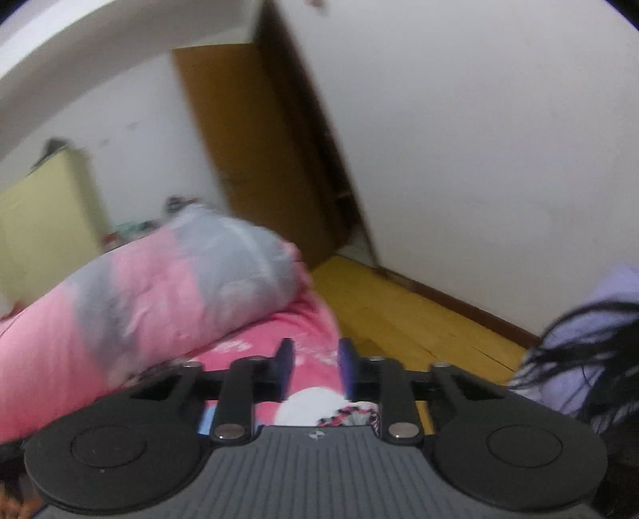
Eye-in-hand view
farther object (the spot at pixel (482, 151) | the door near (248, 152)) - The door near (248, 152)
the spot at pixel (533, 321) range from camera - 752 millimetres
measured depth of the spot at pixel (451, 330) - 1115 millimetres
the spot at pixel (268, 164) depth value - 1881 millimetres
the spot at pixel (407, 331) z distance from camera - 1214 millimetres
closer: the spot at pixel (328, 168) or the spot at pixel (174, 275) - The spot at pixel (174, 275)
